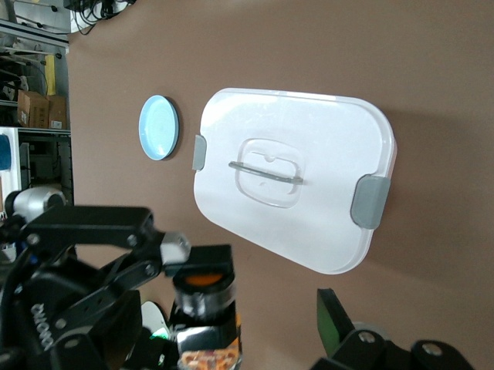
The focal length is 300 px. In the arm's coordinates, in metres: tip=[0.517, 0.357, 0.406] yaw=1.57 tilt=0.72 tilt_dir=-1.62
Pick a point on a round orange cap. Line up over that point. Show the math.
Round orange cap: pixel (202, 280)
Spot straight below the gripper: (380, 220)
Gap right in the picture ≈ -0.072 m
Gap up in the picture ≈ -0.023 m
Picture right, in the arm's axes = (cos(yaw), sin(yaw)) = (cos(1.57), sin(1.57)) = (0.001, 1.000)
Picture up, in the arm's axes = (-sin(yaw), cos(yaw)) = (-1.000, 0.001)
Move = gap right × picture right + gap up × picture up = -0.072 × (0.001, 1.000) + (-0.023) × (-1.000, 0.001) = (0.023, -0.072) m
Goal = tip + move = (0.517, 0.357) + (0.023, -0.072) = (0.540, 0.285) m
Length of the move = √(0.023² + (-0.072)²) = 0.076 m
Already lined up (within 0.02 m)? 0.076 ≥ 0.02, so no
